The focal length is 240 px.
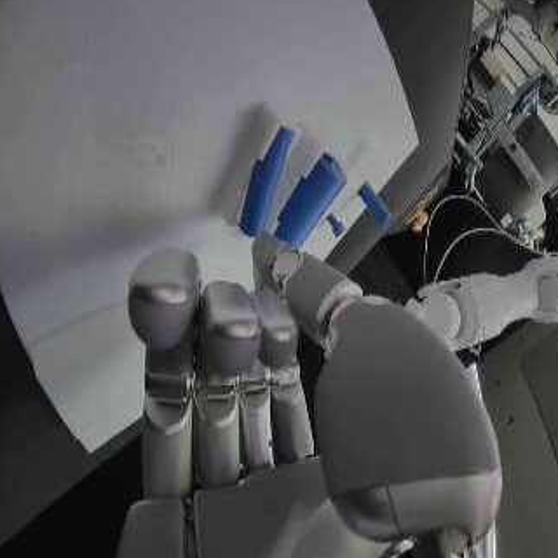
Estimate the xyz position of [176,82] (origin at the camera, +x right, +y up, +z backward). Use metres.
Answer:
(-0.041, 0.061, -0.077)

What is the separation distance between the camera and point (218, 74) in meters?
0.085

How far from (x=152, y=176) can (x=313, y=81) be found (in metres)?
0.093

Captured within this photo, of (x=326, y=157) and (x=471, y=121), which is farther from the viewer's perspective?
(x=471, y=121)

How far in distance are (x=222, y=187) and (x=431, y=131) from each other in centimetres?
34.2

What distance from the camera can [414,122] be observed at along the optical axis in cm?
23.9

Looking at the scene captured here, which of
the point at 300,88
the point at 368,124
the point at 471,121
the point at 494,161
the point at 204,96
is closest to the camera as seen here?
the point at 204,96

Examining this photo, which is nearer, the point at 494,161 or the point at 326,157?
the point at 326,157

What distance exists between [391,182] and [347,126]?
23.7cm

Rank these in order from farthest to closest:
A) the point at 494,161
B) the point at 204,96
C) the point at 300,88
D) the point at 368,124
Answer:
the point at 494,161 → the point at 368,124 → the point at 300,88 → the point at 204,96

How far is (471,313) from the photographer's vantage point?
1.135 ft

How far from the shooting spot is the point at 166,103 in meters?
0.080

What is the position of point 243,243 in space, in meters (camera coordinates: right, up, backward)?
(-0.029, 0.024, -0.191)

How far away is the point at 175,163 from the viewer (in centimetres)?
10.3

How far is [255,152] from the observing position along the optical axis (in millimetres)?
133

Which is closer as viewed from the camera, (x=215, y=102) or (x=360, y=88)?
(x=215, y=102)

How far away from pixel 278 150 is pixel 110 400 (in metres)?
0.230

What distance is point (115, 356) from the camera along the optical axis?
0.516 feet

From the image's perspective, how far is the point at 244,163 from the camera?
5.26 inches

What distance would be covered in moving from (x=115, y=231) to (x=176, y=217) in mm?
35

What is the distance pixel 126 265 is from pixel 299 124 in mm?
121

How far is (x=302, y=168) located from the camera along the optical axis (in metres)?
0.173

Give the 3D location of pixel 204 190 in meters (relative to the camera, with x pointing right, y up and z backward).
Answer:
(-0.042, 0.040, -0.128)
